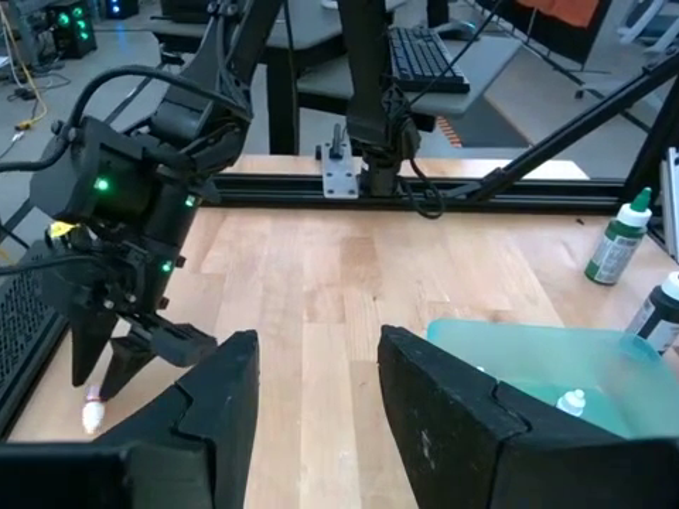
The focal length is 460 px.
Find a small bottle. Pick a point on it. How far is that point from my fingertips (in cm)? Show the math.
Where the fingertips would meet: pixel (315, 340), depth ≈ 11.0 cm
Small bottle: pixel (625, 231), depth ≈ 50.0 cm
Ahead = object depth - fingertip depth = 50.0 - 11.0 = 39.0 cm
Right of the fingertips ≈ 37.9 cm
Down from the fingertips ≈ -5.1 cm
Distance = √(ahead² + right² + down²) = √(39.0² + 37.9² + (-5.1)²) = 54.6 cm
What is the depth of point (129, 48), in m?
4.867
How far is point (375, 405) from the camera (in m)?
0.420
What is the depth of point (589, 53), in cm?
341.8
